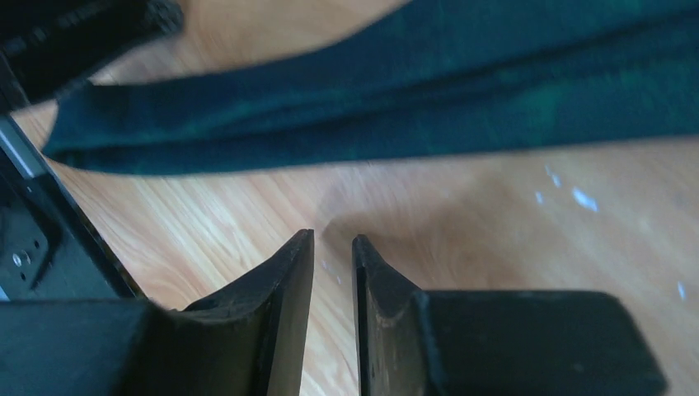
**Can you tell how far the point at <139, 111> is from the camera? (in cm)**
16.8 centimeters

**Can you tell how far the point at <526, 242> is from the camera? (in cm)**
12.5 centimeters

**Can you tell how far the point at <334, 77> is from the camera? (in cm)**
13.6 centimeters

